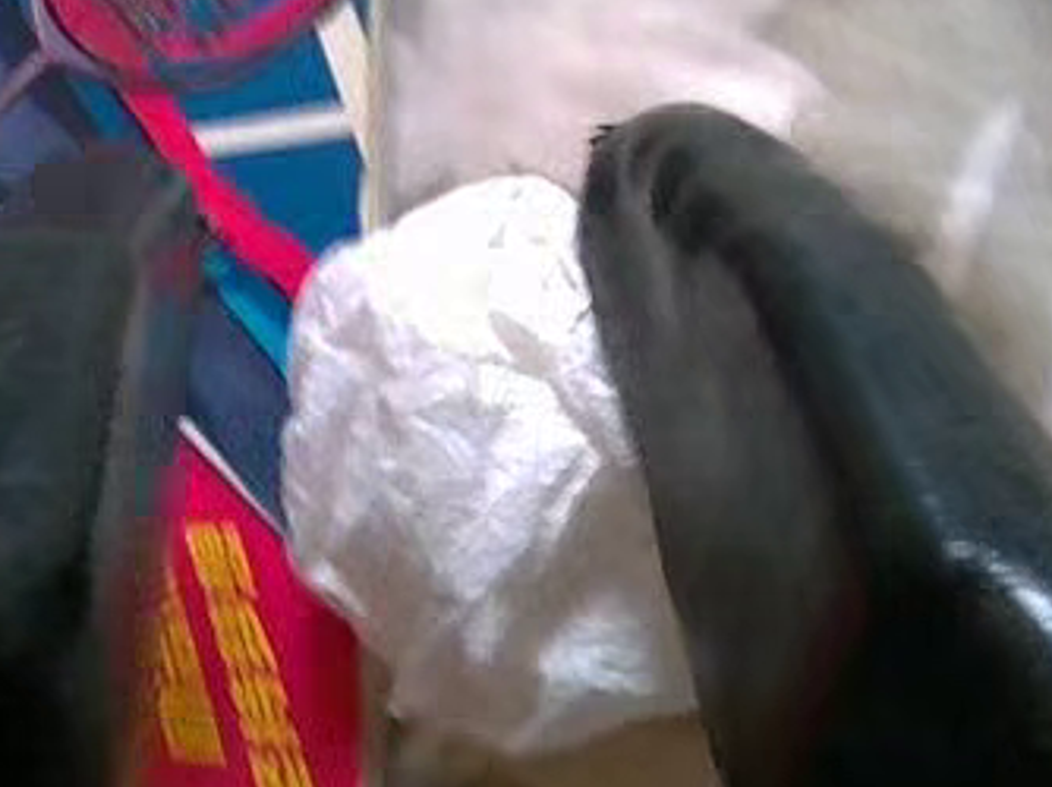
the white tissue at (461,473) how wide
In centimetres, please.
2.8 centimetres
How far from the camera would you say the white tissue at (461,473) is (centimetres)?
9.6 centimetres
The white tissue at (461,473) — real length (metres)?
0.045 metres
